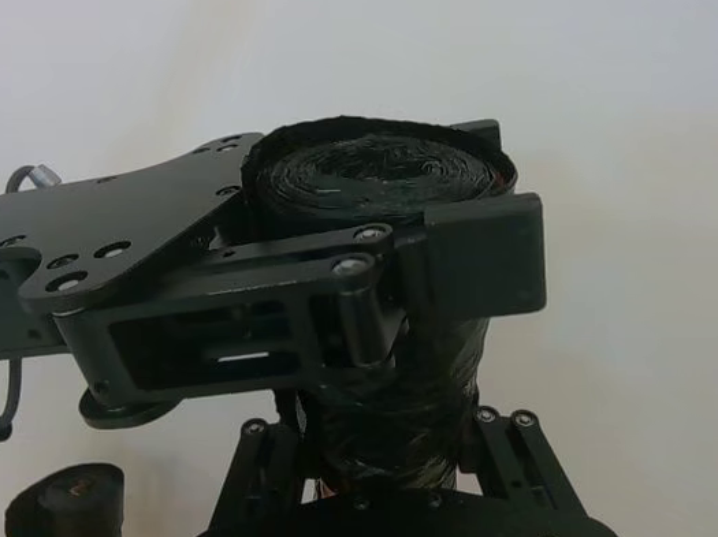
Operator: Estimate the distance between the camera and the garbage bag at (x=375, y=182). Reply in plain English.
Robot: It's roughly 10.9 cm from the lens.
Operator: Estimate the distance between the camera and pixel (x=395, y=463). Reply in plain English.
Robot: It's roughly 12.7 cm from the lens.
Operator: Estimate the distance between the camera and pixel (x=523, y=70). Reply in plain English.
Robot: It's roughly 23.4 cm from the lens.
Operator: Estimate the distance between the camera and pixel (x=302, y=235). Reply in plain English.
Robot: It's roughly 9.6 cm from the lens.
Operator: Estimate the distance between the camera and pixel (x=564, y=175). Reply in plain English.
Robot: It's roughly 23.5 cm from the lens.
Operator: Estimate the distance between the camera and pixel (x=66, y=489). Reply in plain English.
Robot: It's roughly 30.5 cm from the lens.
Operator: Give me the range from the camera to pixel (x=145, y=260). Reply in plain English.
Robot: It's roughly 8.1 cm from the lens.
